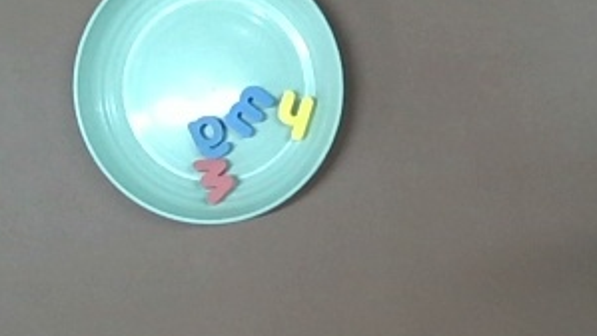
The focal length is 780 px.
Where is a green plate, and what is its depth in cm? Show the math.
Pixel: (204, 25)
Endpoints: (74, 87), (342, 87)
Size in the image = 342 - 74 = 268 px
Physical size ~ 19.8 cm
Distance from the camera = focal length * physical size / size in the image = 780 * 19.8 / 268 = 57.6 cm
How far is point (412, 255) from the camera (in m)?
0.59
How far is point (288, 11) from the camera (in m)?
0.57
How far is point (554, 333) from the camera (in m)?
0.59
